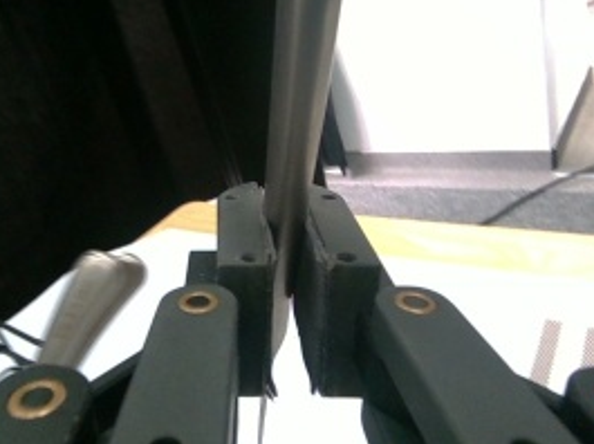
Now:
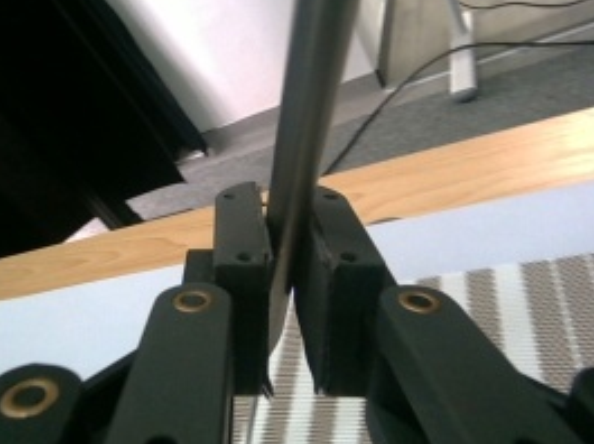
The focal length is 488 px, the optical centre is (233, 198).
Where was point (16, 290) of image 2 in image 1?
hidden
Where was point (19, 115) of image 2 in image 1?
[203, 82]
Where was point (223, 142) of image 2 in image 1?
[363, 167]
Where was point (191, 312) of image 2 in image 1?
on the gripper
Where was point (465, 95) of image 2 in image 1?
out of view
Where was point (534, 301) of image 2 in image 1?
out of view
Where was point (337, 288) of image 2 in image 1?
on the gripper
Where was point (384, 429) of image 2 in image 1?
on the gripper
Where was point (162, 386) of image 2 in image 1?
on the gripper
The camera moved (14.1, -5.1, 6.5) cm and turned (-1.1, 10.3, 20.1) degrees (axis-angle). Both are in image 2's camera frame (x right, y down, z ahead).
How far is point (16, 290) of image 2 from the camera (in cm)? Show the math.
In image 1: hidden, so can't triangulate
Depth ≈ 53.2 cm
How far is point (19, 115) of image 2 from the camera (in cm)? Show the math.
In image 1: (203, 82)
Lens distortion: small
Corrected for the turn = (203, 82) rotated by (1.1, -10.3, -20.1) degrees = (73, 102)
Shift in x = 73 − 19 = 54 px
Pixels from centre = 73 − 233 = -160 px
Depth = (focal length × move right − pixels from centre × move ahead) / shift = (488 × 14.1 − (-160) × 6.5) / 54 = (6880.8 − (-1040)) / 54 = 7920.8 / 54 = 146.7 cm
